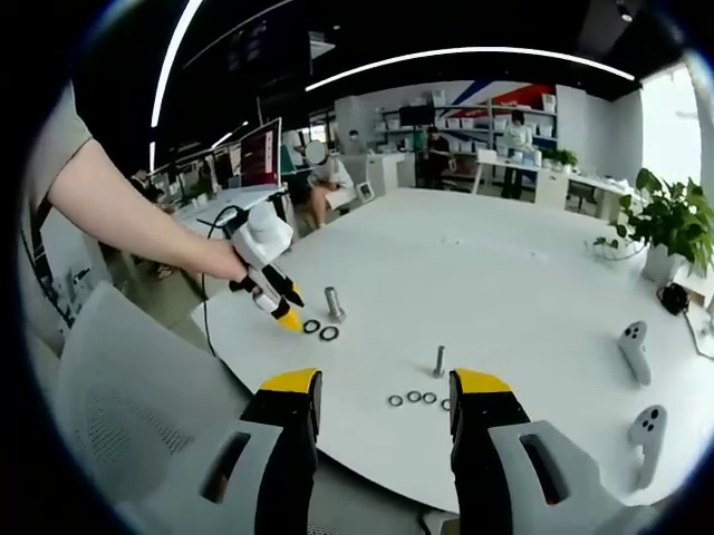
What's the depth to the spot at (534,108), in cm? 331 cm.
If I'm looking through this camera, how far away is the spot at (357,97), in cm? 514 cm.
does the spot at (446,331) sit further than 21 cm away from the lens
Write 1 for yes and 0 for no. 1
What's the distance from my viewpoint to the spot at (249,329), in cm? 41 cm.
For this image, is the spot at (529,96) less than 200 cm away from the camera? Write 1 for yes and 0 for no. 0
